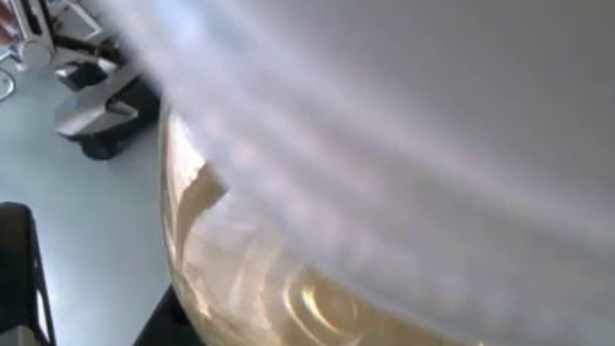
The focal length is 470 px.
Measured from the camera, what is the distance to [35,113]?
8.430ft

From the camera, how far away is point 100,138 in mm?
1982

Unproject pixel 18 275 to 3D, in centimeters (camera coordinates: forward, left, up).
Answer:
(50.6, 30.2, -10.8)

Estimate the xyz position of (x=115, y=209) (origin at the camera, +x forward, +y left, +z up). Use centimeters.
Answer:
(185.0, 73.3, -14.1)

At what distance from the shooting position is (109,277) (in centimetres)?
164.8

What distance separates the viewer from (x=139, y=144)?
2.044 m

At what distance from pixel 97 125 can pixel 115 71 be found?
252 mm

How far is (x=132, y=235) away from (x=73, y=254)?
260 millimetres

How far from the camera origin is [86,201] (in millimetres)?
1950

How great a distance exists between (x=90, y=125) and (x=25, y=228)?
57.62 inches

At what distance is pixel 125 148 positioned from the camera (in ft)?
6.775

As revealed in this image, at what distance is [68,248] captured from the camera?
182.4 cm

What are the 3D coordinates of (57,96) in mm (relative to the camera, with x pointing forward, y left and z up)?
(2591, 1309, 399)

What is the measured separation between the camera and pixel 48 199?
2059 mm

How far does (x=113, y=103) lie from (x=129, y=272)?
0.694 m

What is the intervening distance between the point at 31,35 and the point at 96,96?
0.294m

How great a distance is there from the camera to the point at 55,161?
2.217 m
